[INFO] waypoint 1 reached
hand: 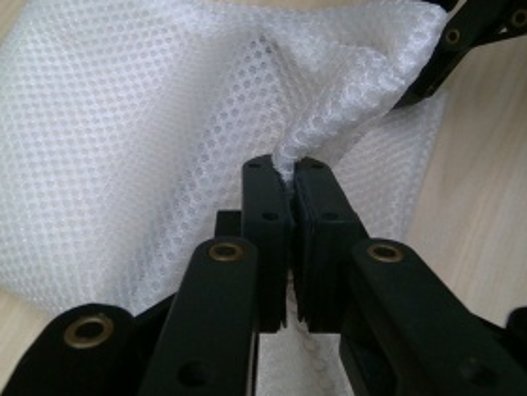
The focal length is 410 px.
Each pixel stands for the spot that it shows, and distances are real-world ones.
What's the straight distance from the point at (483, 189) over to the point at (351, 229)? around 5.1 in
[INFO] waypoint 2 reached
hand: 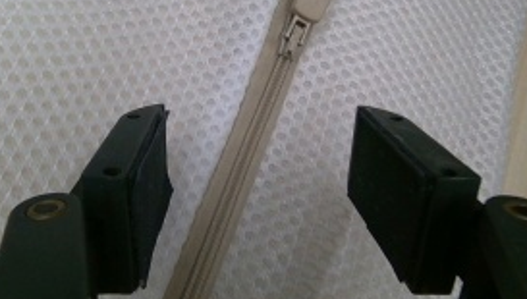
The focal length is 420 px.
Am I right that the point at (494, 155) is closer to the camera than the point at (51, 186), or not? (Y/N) N
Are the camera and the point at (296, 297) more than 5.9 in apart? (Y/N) N
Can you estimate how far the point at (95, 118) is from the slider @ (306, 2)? around 3.0 in
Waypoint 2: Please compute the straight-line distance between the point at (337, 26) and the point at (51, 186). around 4.1 in
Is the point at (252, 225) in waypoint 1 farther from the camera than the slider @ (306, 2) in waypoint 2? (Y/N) N
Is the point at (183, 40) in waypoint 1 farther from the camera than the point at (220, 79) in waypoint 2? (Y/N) Y
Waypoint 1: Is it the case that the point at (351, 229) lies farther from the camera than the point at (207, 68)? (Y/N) N
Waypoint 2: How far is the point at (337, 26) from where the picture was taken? around 5.7 in
